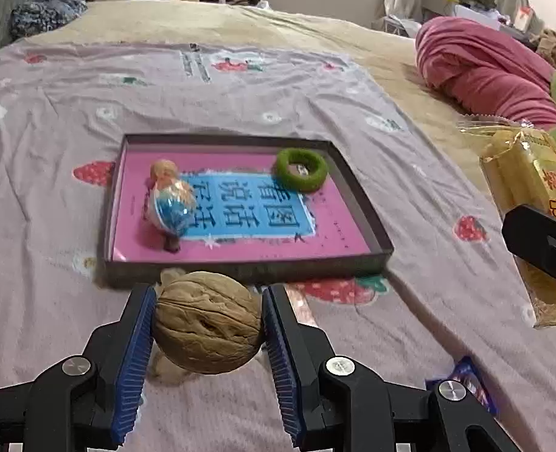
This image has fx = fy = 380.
**what's the gap in depth from the point at x=300, y=396 to the point at x=69, y=11
No need to be exact. Spell it out.**
Ninety-three centimetres

**Report the depth value at the point at x=213, y=191. No need to be exact. Spell it out.**
Forty-six centimetres

**Report the depth value at the point at x=156, y=299. No need to be exact. Spell it out.**
Eleven centimetres

**Can you tell me which is farther away, the point at x=66, y=24 or the point at x=53, y=321?**
The point at x=66, y=24

**depth from camera for the point at x=514, y=30
No need to be exact. Spell it out.**
Two hundred fifteen centimetres

**Give me the direct distance from the point at x=53, y=321 to the point at x=156, y=299. No need to be exact. Spell it out.**
Twenty-three centimetres

**If you measured straight from the point at x=213, y=191 to the point at x=69, y=11 with a ruler, what would you get? No need to be exact. Spell it out.**
One hundred eight centimetres

